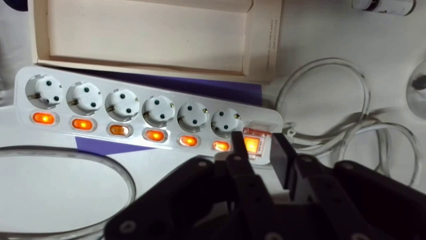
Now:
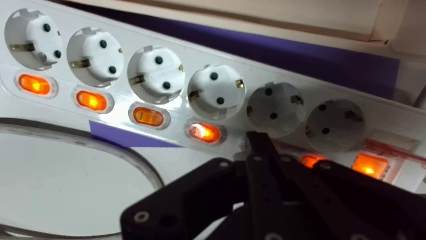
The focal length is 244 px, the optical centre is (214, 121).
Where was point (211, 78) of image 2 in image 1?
[155, 103]
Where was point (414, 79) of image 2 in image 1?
[272, 93]
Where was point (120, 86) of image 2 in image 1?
[101, 113]
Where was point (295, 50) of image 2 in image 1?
[203, 83]
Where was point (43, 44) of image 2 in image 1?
[46, 93]
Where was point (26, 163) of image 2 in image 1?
[28, 177]
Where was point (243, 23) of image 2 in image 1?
[169, 72]
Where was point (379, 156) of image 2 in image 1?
[255, 137]
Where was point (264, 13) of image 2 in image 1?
[182, 64]
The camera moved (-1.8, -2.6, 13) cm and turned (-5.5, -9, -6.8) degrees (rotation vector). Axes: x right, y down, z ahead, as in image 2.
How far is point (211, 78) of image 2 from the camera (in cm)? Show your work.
In image 1: (155, 103)
Lens distortion: small
With the camera's turn undone = (155, 103) rotated by (5.5, 9, 6.8) degrees = (198, 75)
Disparity in x = 198 - 211 = -13 px
Pixels from centre = 198 - 214 = -16 px
Depth = (focal length * move right - pixels from centre * move ahead) / disparity = (244 * (-1.8) - (-16) * 13) / (-13) = (-439.2 - (-208)) / (-13) = -231.2 / (-13) = 17.8 cm
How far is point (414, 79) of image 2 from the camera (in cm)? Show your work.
In image 1: (272, 93)
Lens distortion: small
With the camera's turn undone = (272, 93) rotated by (5.5, 9, 6.8) degrees = (320, 77)
Disparity in x = 320 - 414 = -94 px
Pixels from centre = 320 - 214 = 106 px
Depth = (focal length * move right - pixels from centre * move ahead) / disparity = (244 * (-1.8) - 106 * 13) / (-94) = (-439.2 - 1378) / (-94) = -1817.2 / (-94) = 19.3 cm
